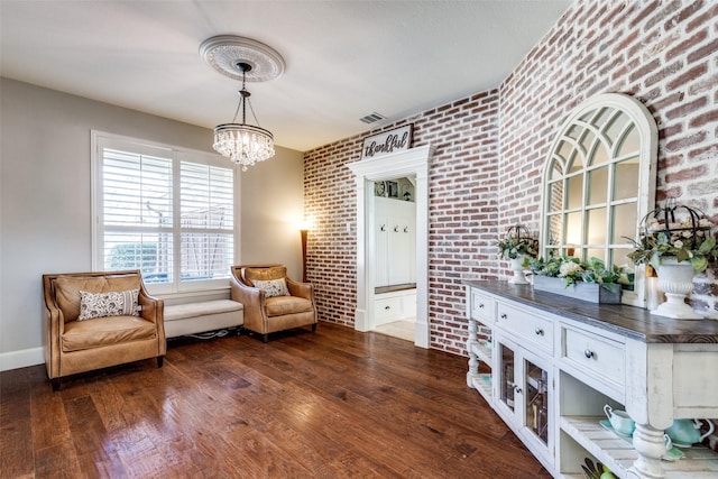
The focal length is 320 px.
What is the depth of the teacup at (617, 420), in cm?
142.1
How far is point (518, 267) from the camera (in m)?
2.496
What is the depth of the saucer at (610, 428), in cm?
146.2
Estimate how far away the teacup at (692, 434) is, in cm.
127.5
